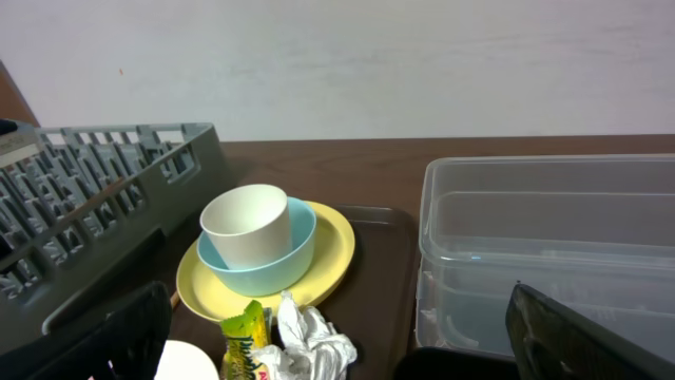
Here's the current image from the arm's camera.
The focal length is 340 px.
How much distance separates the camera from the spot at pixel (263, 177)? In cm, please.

54.8 cm

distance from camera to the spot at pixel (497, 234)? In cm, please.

33.1 cm

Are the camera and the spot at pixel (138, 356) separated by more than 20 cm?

no

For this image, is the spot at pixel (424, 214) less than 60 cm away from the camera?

yes

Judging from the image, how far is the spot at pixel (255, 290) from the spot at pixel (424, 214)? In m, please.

0.172 m

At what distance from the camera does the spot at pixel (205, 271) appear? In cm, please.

35.4 cm

